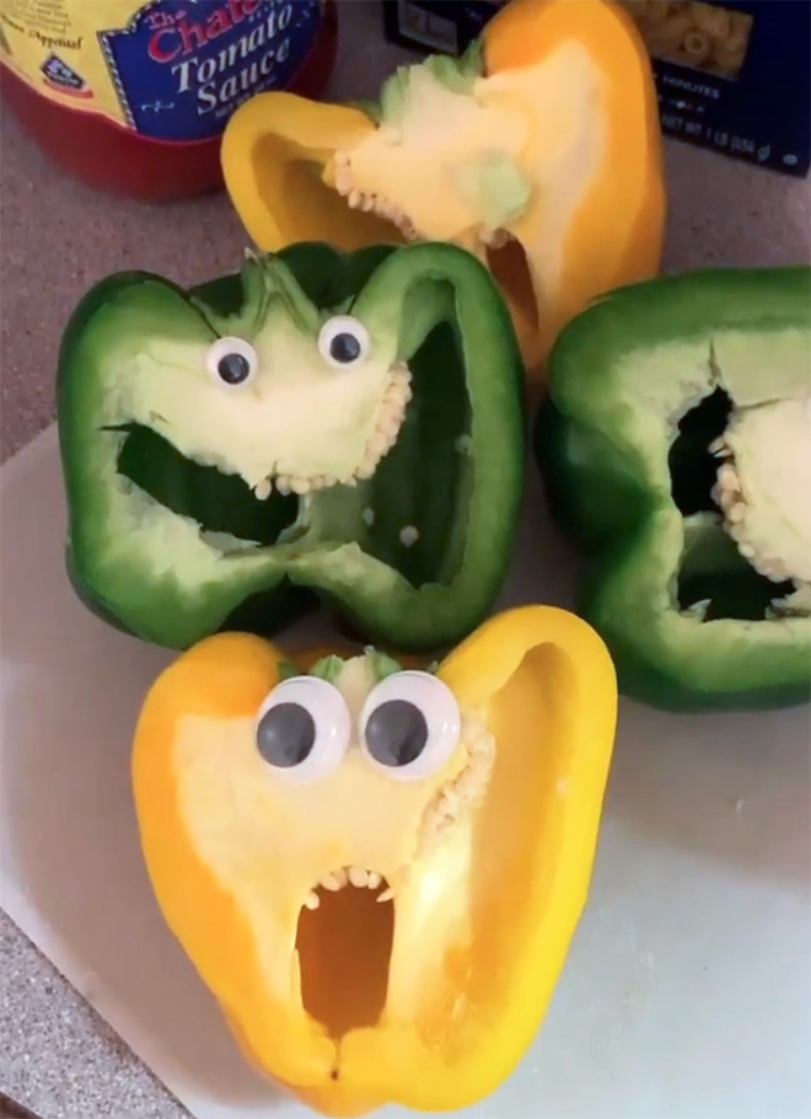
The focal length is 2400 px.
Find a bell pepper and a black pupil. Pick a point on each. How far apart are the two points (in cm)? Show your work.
Bell pepper: pixel (294, 446), depth ≈ 46.6 cm
Black pupil: pixel (396, 733), depth ≈ 43.3 cm
Offset in the image plane ≈ 5.7 cm
Depth offset = 46.6 - 43.3 = 3.3 cm
Total distance = √(offset in the image plane² + depth offset²) = √(5.7² + 3.3²) = 6.6 cm
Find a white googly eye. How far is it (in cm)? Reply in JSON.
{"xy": [409, 724], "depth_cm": 43.3}
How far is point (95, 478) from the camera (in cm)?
46.2
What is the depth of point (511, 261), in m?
0.510
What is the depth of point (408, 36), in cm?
55.8
